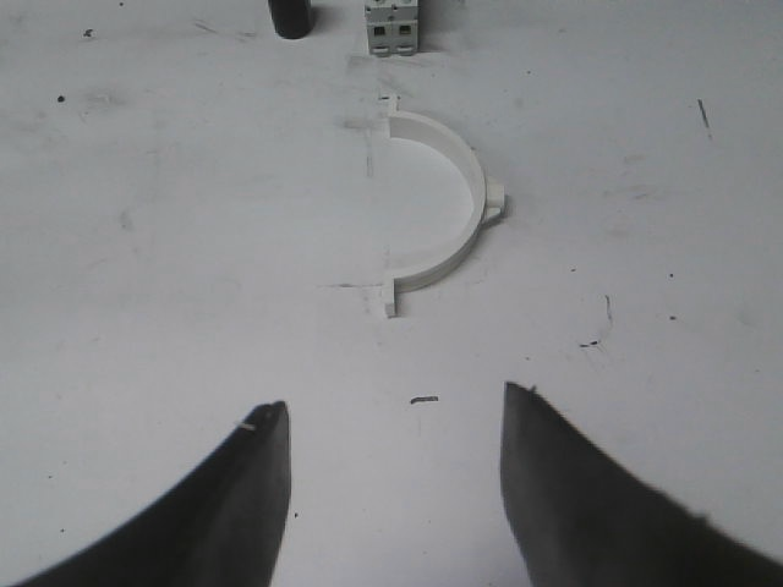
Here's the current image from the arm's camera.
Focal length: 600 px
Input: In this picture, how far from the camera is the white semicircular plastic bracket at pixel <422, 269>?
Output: 34.7 cm
